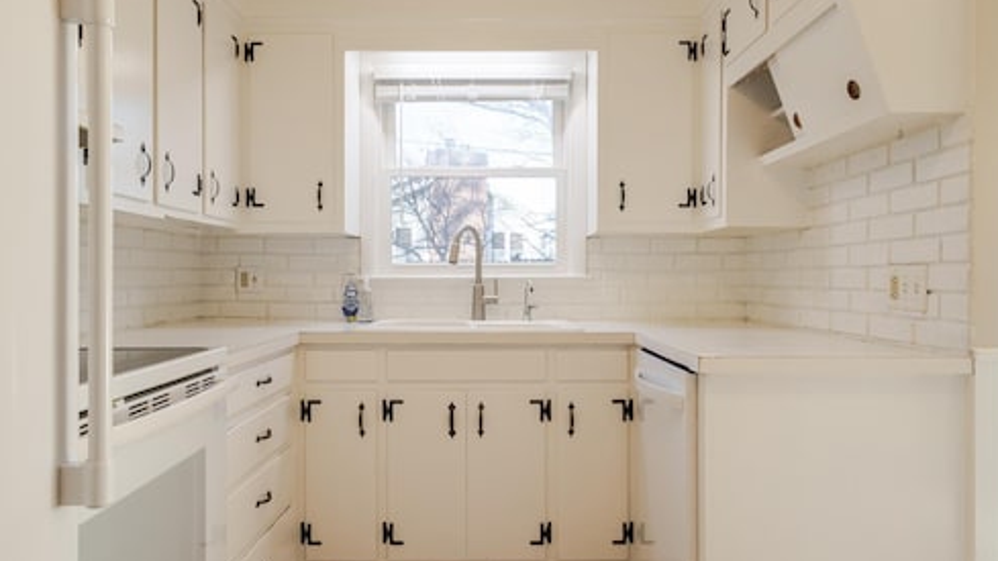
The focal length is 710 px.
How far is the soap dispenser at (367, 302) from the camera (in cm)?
316.7
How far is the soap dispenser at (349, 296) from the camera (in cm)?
308.2
